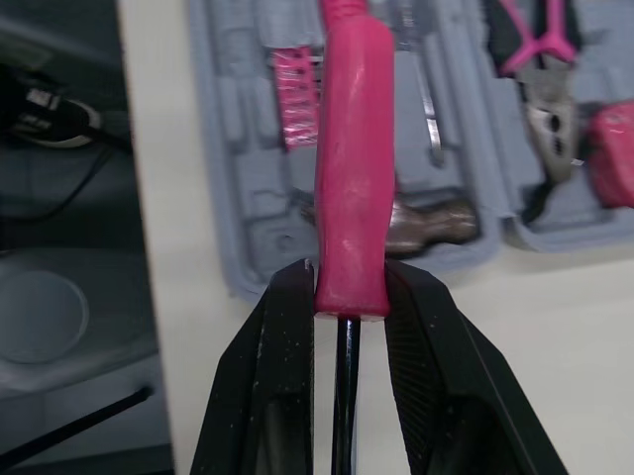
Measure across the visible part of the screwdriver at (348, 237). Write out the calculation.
True span ~ 1.7 cm
Edges: (318, 237), (385, 237)
Span in pixels = 385 - 318 = 67 px
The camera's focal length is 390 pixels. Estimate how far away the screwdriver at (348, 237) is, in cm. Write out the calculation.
Depth = focal length * true span / span in pixels = 390 * 1.7 / 67 = 9.9 cm
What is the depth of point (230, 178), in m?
0.160
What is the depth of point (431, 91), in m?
0.172
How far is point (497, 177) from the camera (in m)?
0.165
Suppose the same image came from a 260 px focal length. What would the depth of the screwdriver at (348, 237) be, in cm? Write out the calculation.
Depth = focal length * true span / span in pixels = 260 * 1.7 / 67 = 6.6 cm
